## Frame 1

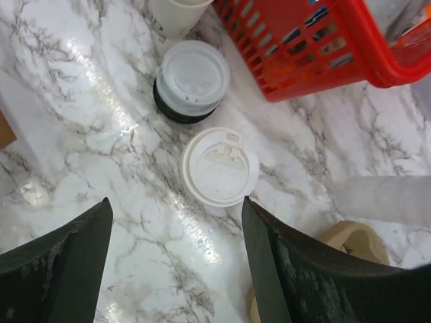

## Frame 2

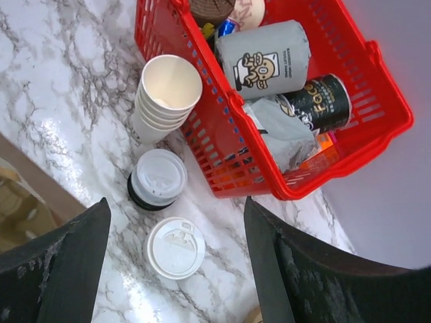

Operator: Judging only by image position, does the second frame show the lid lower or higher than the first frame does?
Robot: lower
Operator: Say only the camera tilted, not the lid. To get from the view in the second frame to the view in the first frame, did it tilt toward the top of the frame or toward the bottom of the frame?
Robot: toward the bottom of the frame
